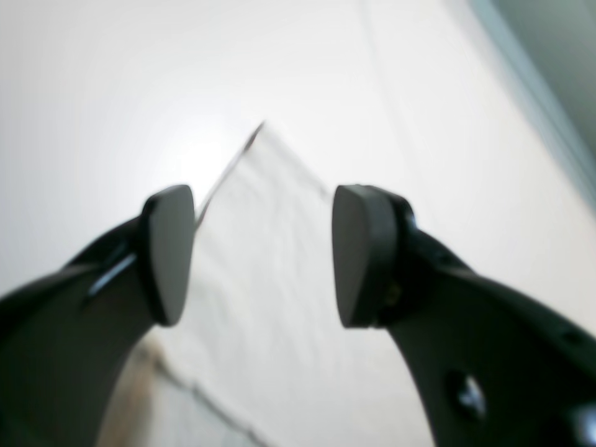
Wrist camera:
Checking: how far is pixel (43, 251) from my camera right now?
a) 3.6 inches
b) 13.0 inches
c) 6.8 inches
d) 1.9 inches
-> c)
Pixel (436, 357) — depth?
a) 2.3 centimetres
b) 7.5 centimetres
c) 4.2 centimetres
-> b)
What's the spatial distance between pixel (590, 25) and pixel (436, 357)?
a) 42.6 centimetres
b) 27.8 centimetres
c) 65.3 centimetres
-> c)
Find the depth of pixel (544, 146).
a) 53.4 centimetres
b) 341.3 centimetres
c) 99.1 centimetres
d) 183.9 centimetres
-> a)
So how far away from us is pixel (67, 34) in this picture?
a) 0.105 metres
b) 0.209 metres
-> b)
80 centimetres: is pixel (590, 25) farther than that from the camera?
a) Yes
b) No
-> b)
